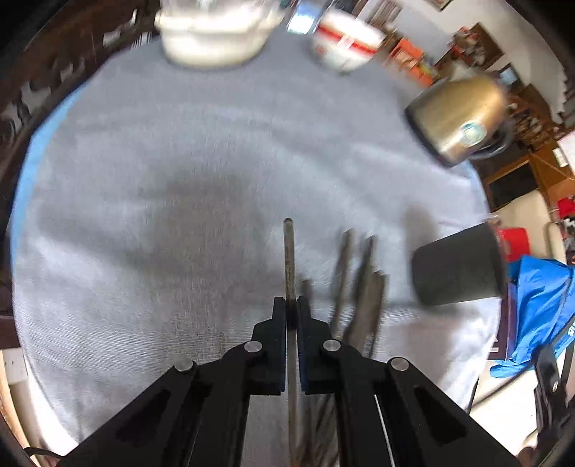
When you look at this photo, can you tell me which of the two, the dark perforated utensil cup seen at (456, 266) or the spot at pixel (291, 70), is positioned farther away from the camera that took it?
The spot at pixel (291, 70)
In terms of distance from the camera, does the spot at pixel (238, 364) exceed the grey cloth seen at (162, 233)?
No
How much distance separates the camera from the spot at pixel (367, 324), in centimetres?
~17.7 centimetres
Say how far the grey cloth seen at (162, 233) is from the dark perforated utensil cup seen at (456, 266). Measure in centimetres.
~25.8 centimetres
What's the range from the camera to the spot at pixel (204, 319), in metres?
~0.146 metres
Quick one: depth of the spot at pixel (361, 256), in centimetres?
~19.9 centimetres
